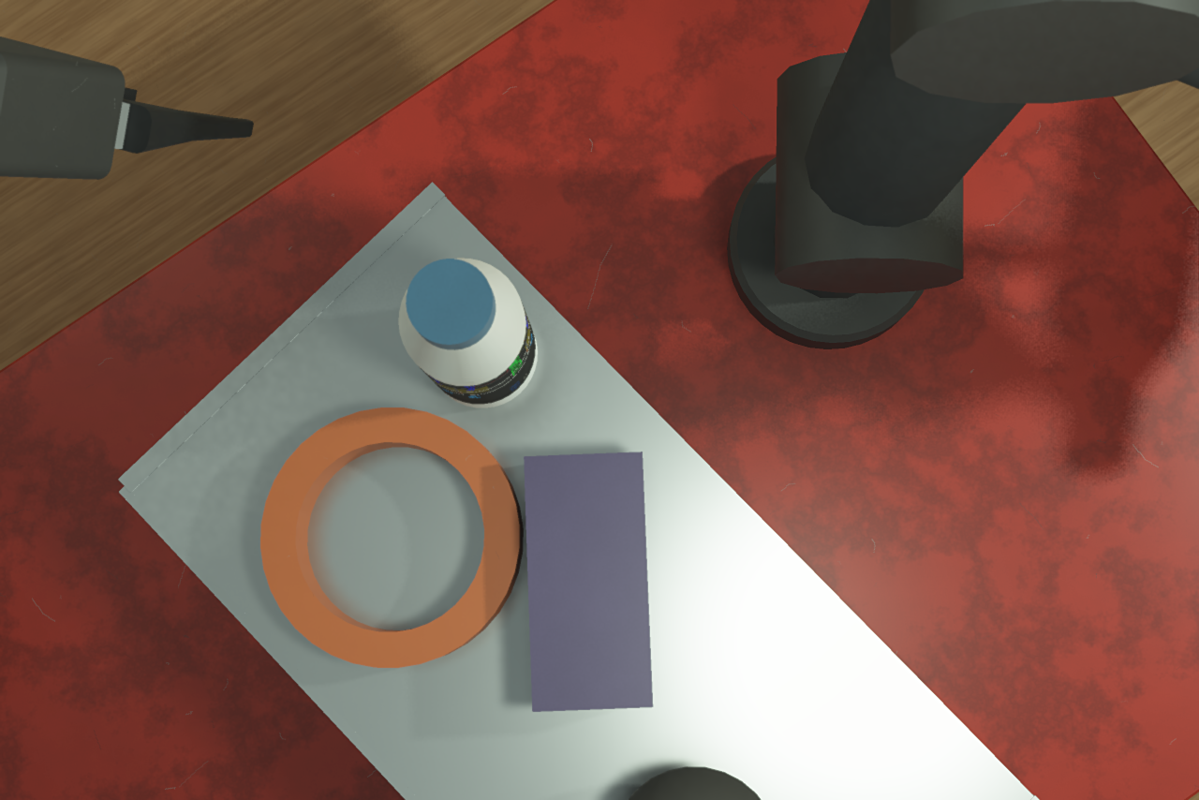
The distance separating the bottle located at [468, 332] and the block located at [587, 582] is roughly 12.9 cm.
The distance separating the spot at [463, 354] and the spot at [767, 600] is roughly 18.0 cm.
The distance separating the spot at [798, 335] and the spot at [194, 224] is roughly 85.6 cm.
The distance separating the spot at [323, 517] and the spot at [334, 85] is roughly 104.4 cm.
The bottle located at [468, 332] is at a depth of 55.8 cm.
